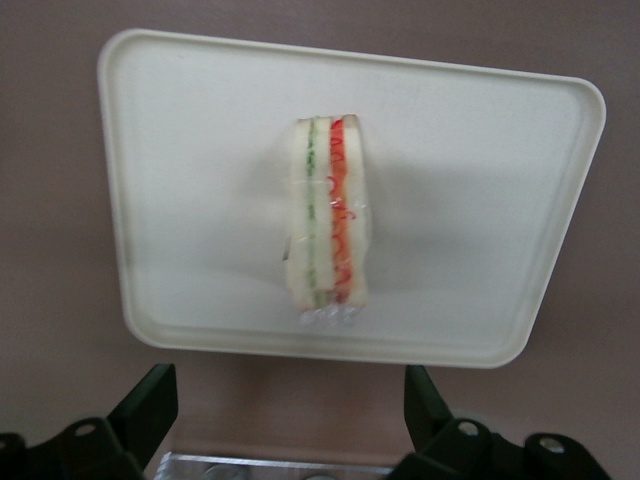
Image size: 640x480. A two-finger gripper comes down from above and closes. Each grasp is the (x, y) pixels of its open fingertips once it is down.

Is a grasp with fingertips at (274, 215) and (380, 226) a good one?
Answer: Yes

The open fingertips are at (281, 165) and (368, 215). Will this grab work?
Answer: No

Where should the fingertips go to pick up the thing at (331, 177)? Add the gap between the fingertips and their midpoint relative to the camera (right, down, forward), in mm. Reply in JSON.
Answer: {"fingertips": [[276, 212], [380, 215]], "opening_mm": 74, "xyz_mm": [4, -23, 279]}

